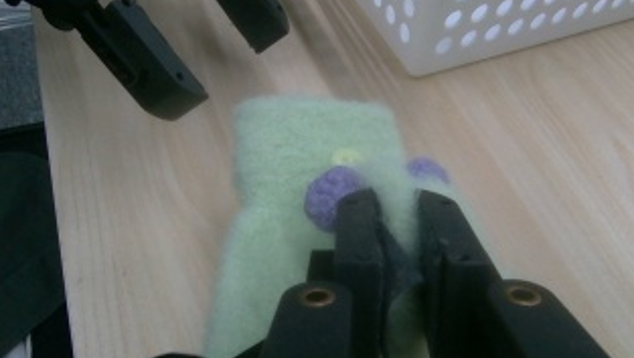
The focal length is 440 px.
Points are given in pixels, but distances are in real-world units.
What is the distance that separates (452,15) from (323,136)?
116mm

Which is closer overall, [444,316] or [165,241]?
[444,316]

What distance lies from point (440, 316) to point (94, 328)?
0.139m

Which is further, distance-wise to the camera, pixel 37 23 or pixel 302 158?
pixel 37 23

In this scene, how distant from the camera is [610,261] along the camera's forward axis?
0.180 meters

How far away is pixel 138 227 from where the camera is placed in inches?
7.29

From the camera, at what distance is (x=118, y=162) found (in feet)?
0.662

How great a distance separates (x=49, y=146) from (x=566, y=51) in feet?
0.903

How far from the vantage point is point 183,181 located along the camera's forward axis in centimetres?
19.7

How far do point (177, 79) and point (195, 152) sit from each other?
0.195 feet

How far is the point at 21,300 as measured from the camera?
10.28 inches

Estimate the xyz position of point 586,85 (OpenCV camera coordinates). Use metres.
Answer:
(0.150, -0.052, 0.236)

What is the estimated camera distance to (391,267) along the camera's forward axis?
0.279 feet

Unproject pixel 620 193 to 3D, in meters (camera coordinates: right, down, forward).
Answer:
(0.145, 0.007, 0.199)

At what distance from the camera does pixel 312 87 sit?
0.229 meters

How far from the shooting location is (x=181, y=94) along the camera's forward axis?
0.504 ft

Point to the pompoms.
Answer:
(333, 197)

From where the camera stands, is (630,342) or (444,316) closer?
(444,316)
